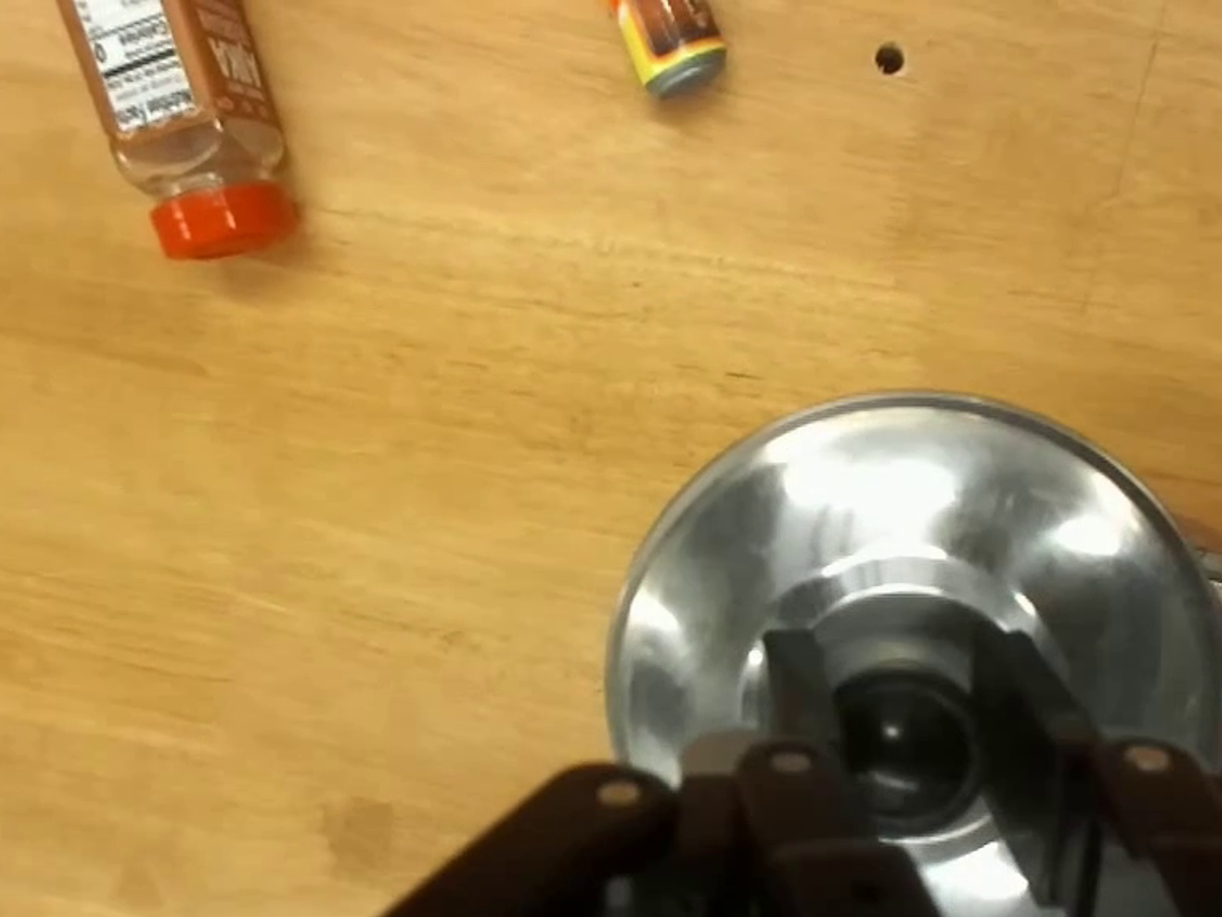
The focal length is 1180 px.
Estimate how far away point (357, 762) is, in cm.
47.0
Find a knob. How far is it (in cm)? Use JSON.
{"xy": [904, 747], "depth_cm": 16.4}
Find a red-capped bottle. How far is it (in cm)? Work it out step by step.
Position in the image: (191, 122)
Edges: (107, 142), (271, 89)
Size in pixels = sqrt((271 - 107)^2 + (142 - 89)^2) = 172 px
Physical size: about 5.4 cm
Distance = focal length * physical size / size in pixels = 1180 * 5.4 / 172 = 37.0 cm
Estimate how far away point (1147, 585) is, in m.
0.174
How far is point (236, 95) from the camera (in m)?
0.377
